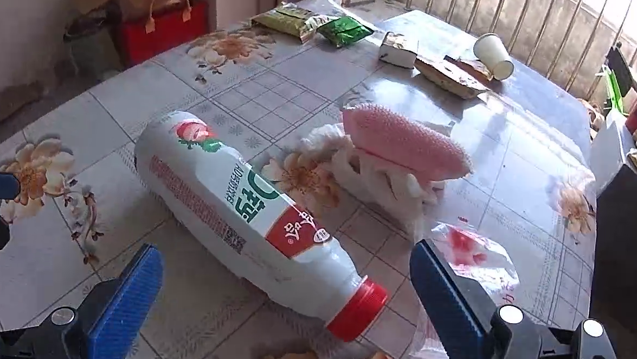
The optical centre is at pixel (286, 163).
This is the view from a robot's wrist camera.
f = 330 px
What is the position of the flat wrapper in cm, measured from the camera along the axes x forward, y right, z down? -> (41.3, 23.1, -11.8)
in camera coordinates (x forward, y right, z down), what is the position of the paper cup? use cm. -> (54.2, 41.2, -20.5)
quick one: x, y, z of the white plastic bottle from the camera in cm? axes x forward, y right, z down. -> (19.3, -3.0, 2.5)
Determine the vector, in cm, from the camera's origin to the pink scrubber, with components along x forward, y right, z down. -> (22.8, 8.4, -1.2)
